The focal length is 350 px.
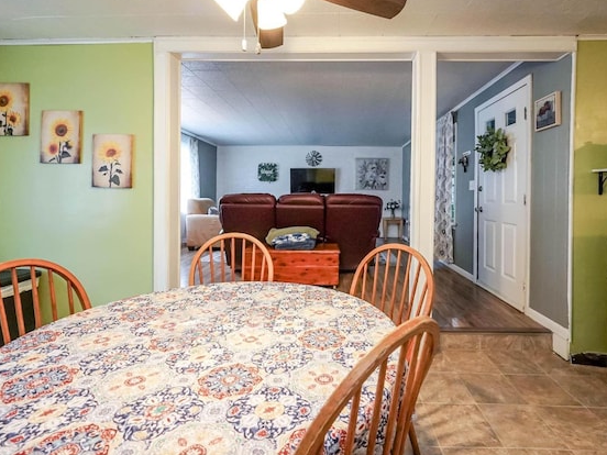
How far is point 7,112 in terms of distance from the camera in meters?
2.38

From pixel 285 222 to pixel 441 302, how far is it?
183 cm

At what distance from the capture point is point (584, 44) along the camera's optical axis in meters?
2.23

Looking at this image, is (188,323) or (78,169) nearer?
(188,323)

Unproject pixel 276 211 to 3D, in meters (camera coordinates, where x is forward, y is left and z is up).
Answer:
(3.94, 0.31, 0.18)

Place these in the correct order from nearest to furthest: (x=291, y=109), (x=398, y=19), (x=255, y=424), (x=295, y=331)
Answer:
1. (x=255, y=424)
2. (x=295, y=331)
3. (x=398, y=19)
4. (x=291, y=109)

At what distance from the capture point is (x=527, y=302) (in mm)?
2833

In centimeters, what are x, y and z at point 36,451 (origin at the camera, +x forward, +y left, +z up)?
(53, 40, -34)

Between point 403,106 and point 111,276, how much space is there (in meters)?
3.91

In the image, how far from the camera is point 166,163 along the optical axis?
2353 millimetres

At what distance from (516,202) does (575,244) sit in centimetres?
79

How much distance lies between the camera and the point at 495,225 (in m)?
3.38

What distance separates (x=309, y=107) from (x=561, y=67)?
295 cm

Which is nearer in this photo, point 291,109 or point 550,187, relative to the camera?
point 550,187

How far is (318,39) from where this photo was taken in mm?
2290

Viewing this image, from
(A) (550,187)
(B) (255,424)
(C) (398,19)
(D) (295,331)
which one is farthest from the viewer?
(A) (550,187)

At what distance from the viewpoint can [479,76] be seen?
3312 mm

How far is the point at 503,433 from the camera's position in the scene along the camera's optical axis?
161 cm

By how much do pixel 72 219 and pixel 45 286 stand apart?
509mm

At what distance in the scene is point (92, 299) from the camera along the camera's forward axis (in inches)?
95.6

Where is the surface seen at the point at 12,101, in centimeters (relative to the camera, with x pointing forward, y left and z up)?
(238, 199, 86)

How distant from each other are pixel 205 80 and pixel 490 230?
3327 mm

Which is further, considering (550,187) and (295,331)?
(550,187)
